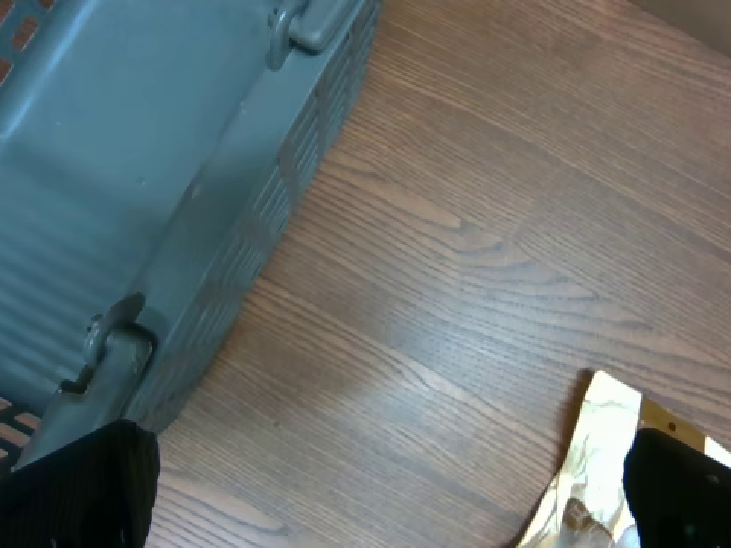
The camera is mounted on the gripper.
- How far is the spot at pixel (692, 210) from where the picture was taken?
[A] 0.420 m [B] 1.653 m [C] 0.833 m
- A
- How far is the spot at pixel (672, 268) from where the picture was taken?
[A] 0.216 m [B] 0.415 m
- B
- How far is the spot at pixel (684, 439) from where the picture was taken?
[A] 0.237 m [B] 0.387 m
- B
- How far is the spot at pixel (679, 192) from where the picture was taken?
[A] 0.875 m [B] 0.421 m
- B
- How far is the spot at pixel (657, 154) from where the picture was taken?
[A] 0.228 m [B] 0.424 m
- B
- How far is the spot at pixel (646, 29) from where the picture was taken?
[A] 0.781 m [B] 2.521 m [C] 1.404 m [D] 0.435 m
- D
